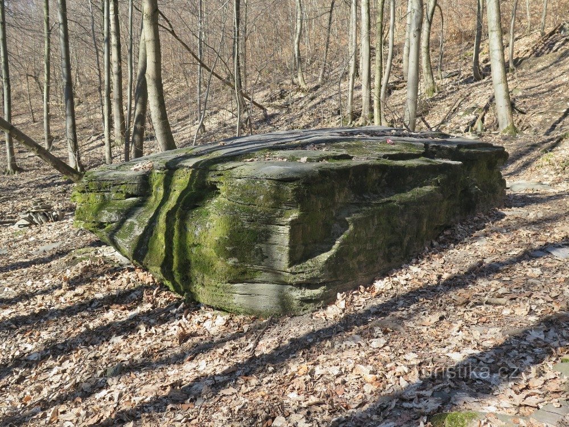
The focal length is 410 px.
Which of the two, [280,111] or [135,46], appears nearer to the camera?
[280,111]

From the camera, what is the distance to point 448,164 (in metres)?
6.53

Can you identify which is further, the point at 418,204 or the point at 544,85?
the point at 544,85

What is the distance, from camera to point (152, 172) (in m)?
6.82

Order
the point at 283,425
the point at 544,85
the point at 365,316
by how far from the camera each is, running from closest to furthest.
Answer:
the point at 283,425 → the point at 365,316 → the point at 544,85

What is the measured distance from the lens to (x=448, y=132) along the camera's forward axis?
14.5 m

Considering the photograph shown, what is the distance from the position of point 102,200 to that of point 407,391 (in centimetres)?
571

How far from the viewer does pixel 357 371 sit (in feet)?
13.2

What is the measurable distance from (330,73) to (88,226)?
18.9m

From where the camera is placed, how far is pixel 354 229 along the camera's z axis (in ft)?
17.3

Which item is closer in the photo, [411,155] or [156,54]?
[411,155]

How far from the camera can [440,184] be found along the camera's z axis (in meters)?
6.37

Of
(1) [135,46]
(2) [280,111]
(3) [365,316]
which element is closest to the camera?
(3) [365,316]

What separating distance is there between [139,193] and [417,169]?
4473 millimetres

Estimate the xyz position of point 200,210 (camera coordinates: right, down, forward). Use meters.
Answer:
(-1.16, -0.04, 5.63)

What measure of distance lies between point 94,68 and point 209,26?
1669 centimetres

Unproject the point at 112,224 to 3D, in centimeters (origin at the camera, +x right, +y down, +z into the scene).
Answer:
(-279, 18, 666)

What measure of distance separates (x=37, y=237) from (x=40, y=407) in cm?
582

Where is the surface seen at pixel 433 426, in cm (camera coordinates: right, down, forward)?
(112, 160, 309)

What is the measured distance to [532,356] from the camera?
365 centimetres

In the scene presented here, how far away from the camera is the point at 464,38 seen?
2388 cm

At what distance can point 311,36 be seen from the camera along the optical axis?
3023cm

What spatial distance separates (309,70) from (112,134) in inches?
478
